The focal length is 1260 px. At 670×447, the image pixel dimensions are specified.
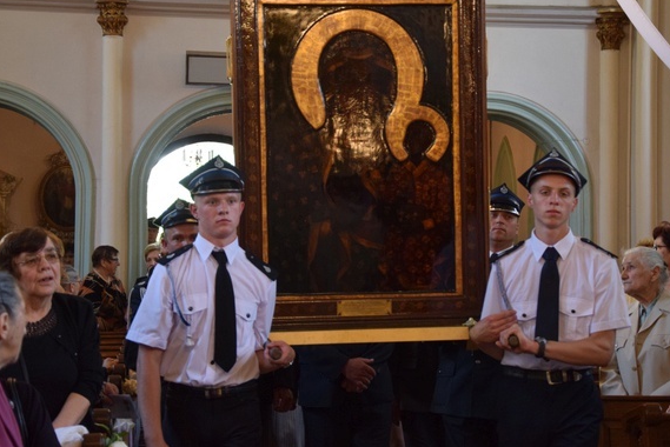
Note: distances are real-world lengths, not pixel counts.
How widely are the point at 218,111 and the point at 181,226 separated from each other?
6.13 metres

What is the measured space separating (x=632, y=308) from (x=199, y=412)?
2955 mm

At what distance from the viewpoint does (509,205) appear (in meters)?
6.57

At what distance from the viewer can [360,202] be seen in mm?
5616

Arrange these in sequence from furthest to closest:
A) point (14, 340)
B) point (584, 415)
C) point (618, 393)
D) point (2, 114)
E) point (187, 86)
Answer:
point (2, 114) → point (187, 86) → point (618, 393) → point (584, 415) → point (14, 340)

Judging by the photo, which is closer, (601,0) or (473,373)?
(473,373)

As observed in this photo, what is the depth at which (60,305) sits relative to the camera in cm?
512

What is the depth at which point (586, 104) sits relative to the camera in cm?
1373

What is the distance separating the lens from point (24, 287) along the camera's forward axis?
495cm

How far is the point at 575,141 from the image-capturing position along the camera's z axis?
13.6 meters

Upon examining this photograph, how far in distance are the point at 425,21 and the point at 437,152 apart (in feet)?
1.98

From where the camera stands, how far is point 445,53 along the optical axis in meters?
5.69

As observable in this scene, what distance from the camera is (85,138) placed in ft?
43.0

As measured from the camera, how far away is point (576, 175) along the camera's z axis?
5192 mm

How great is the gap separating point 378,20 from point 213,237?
1324 mm

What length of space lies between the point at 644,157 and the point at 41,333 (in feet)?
29.4

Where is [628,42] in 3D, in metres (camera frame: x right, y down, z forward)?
(3.21, -1.98, 13.66)

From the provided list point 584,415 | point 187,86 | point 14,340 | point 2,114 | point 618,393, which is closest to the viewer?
point 14,340

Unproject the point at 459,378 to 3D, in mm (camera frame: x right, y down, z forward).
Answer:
(582, 722, 5851)

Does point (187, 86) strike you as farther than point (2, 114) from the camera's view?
No

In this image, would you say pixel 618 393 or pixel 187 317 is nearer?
pixel 187 317

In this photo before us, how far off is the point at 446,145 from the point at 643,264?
1509mm

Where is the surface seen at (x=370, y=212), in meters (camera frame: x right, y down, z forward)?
(0.16, -0.05, 5.61)
